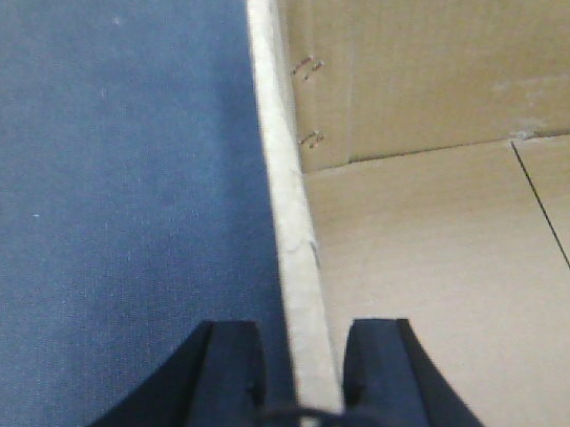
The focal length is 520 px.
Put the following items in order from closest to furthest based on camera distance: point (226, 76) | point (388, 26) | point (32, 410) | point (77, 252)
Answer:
point (388, 26)
point (32, 410)
point (77, 252)
point (226, 76)

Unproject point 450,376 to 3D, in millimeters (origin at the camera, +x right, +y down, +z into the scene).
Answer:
(88, 87, 279)

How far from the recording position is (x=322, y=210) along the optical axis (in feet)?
1.090

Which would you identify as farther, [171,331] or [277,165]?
[171,331]

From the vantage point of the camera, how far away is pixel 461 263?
1.018ft

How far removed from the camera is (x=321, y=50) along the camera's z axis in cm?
23.3

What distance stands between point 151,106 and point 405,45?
23.7cm

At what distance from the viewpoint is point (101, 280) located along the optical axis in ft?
1.165

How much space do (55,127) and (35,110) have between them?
1.01 inches

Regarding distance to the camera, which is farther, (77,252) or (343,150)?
(77,252)

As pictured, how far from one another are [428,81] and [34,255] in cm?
28.3

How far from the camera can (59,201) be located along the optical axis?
0.382m

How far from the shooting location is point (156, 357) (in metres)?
0.326

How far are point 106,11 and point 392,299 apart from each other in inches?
14.07

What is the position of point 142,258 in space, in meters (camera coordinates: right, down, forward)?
(-0.099, 0.031, 0.361)

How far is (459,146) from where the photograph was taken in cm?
34.8

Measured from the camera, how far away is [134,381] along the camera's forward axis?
1.052 feet

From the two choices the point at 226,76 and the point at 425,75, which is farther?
the point at 226,76

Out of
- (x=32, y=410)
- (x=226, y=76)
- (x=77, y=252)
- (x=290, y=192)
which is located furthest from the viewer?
(x=226, y=76)

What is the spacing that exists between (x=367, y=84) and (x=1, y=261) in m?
0.273

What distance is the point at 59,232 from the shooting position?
371 mm

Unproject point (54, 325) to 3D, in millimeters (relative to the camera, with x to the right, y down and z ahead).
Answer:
(-149, 73, 341)

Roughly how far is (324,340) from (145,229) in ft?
0.984
